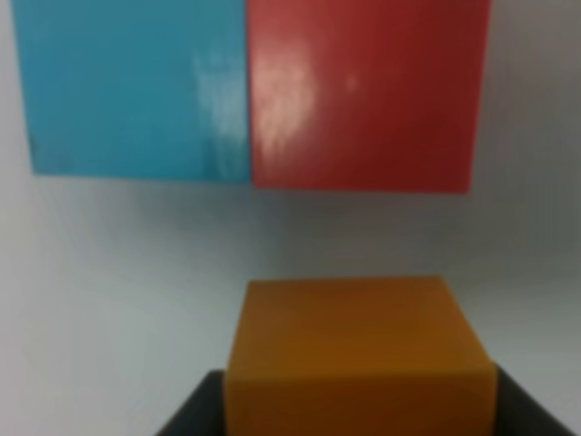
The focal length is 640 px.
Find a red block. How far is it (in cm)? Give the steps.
Location: (366, 68)
Edges: (251, 86), (480, 86)
Size in pixels = 480 - 251 = 229 px
True size: about 3.9 cm
Distance from the camera = focal length * true size / size in pixels = 640 * 3.9 / 229 = 10.9 cm
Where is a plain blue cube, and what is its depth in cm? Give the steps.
Location: (133, 66)
Edges: (22, 81), (246, 81)
Size in pixels = 246 - 22 = 224 px
True size: about 3.9 cm
Distance from the camera = focal length * true size / size in pixels = 640 * 3.9 / 224 = 11.1 cm
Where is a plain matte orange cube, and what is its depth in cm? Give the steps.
Location: (361, 383)
Edges: (225, 383), (495, 383)
Size in pixels = 495 - 225 = 270 px
True size: about 4.1 cm
Distance from the camera = focal length * true size / size in pixels = 640 * 4.1 / 270 = 9.7 cm
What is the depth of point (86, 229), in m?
0.17
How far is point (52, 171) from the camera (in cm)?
11.8
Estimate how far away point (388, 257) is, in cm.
16.6
